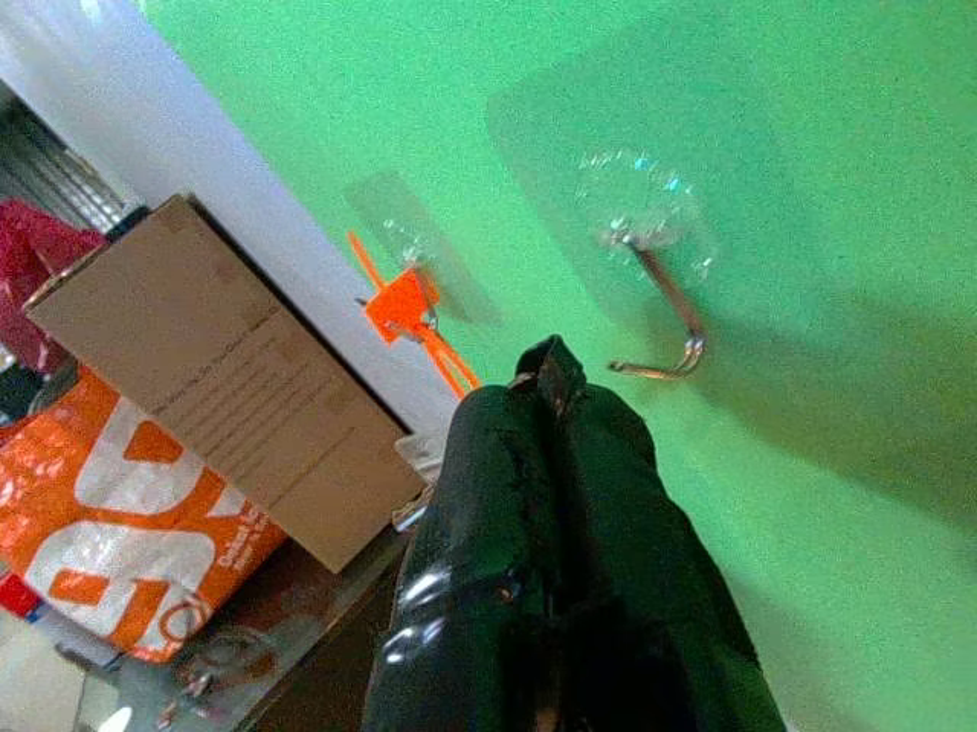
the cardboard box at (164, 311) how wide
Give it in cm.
15.7 cm

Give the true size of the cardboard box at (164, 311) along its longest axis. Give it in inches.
15.0 in

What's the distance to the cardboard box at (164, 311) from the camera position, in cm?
55.0 cm

